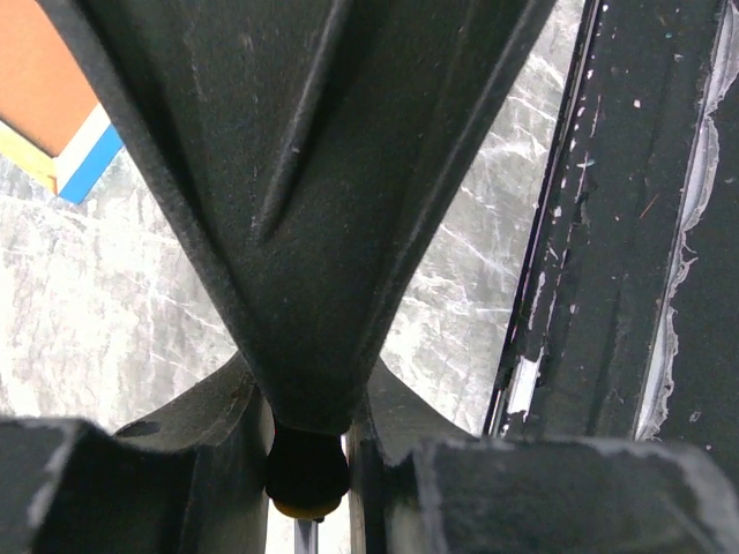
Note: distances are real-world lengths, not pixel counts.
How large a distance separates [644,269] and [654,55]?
11.9 centimetres

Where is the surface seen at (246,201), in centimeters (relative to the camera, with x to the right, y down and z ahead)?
(-1.7, -1.0, 6.6)

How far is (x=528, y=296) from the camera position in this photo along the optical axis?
0.27 meters

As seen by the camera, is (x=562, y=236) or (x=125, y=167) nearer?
(x=562, y=236)

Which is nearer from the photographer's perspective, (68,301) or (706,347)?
(706,347)

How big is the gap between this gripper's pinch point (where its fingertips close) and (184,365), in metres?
0.16

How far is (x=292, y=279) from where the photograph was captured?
0.235 feet

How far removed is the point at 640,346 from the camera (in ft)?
0.85

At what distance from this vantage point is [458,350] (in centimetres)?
26.9

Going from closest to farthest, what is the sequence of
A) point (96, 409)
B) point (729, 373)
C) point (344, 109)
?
point (344, 109) < point (729, 373) < point (96, 409)

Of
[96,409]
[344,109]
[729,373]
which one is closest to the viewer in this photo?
[344,109]

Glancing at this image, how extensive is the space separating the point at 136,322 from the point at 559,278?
0.24m

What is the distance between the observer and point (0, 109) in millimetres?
295

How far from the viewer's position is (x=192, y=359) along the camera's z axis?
0.908 feet

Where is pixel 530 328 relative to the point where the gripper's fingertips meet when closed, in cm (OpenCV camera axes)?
(10.0, 0.9, 11.9)

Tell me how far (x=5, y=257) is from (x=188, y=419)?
29.3cm

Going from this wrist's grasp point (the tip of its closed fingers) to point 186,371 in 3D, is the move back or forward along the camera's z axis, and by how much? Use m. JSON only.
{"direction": "forward", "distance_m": 0.128}

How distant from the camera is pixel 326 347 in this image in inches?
3.05

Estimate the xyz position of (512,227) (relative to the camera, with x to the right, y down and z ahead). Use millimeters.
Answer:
(77, -27, 276)

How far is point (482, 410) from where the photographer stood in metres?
0.26

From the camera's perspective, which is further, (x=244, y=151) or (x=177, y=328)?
(x=177, y=328)

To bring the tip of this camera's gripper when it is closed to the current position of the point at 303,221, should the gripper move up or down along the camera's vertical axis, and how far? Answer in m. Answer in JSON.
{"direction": "up", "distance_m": 0.026}

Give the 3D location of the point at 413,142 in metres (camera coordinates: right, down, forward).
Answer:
(0.006, -0.018, 0.066)

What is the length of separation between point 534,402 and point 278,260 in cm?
22.5

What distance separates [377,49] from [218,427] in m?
0.06

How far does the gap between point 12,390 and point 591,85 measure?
0.38m

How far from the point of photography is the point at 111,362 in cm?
27.9
